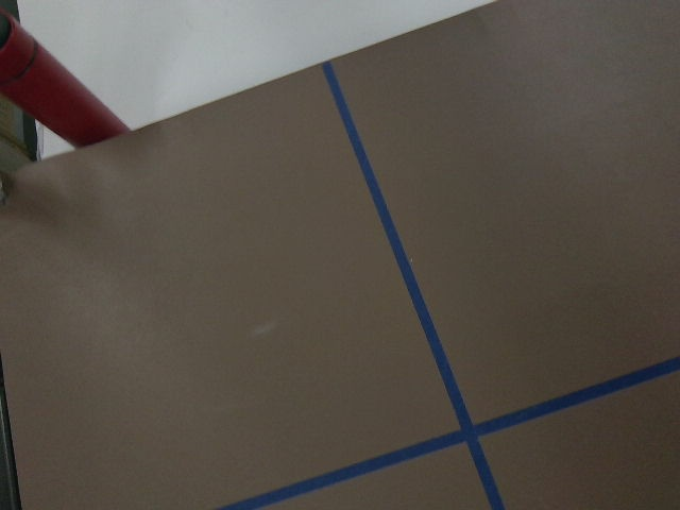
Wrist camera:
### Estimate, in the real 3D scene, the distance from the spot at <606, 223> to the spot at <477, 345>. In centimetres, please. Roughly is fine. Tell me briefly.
The distance from the spot at <606, 223> to the spot at <477, 345> is 16 centimetres.

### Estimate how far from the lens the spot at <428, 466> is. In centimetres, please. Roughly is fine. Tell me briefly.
Relative to the camera, the spot at <428, 466> sits at a depth of 42 centimetres.

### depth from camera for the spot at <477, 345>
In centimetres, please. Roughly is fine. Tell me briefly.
The spot at <477, 345> is at a depth of 44 centimetres.

